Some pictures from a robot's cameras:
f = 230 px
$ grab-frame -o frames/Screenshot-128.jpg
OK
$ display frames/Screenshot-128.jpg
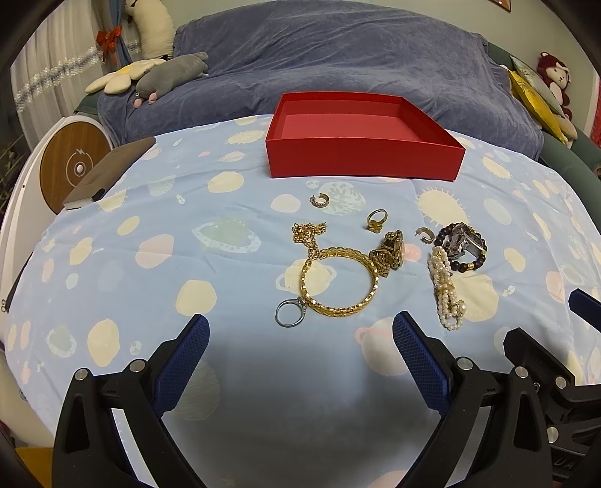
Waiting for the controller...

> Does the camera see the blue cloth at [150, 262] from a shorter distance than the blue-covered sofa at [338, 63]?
Yep
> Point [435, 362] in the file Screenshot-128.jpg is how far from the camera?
About 2.7 inches
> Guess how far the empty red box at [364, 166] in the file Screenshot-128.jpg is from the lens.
About 9.6 inches
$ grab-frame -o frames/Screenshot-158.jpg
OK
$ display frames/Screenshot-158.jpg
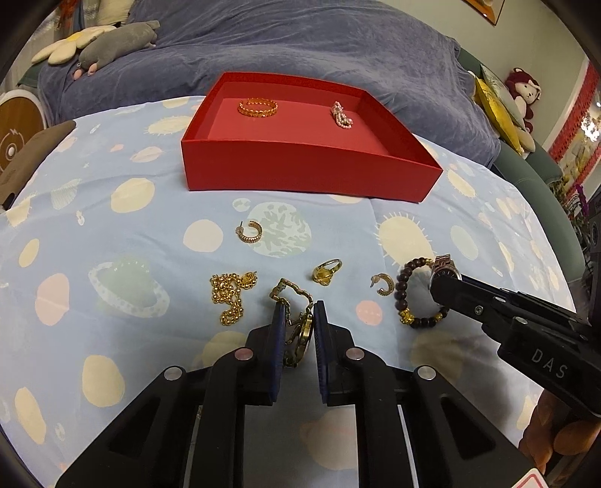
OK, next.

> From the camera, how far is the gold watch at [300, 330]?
About 4.9 inches
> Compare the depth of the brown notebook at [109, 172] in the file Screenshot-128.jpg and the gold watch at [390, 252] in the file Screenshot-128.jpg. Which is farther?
The brown notebook
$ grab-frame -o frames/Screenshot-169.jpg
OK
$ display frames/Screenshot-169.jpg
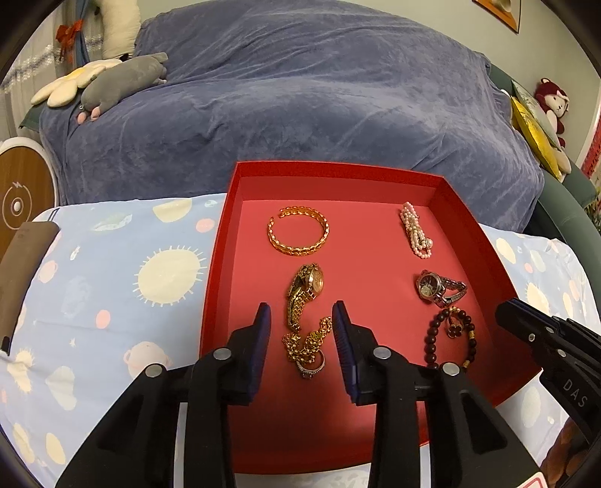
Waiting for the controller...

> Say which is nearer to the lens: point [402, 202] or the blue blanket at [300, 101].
Point [402, 202]
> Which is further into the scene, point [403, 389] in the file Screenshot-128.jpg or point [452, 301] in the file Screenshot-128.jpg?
Point [452, 301] in the file Screenshot-128.jpg
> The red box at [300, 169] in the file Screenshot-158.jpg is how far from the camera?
About 7.0 inches
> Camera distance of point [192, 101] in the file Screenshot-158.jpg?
About 11.2 inches
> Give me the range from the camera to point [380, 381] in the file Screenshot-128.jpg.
About 4.9 inches
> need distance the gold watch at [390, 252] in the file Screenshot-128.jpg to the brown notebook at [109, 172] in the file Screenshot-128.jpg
About 18.7 inches
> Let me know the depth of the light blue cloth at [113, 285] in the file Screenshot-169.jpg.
About 6.4 inches
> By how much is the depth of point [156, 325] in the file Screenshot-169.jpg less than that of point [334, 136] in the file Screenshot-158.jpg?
5.3 inches
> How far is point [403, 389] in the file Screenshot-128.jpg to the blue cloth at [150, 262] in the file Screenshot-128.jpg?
About 9.3 inches
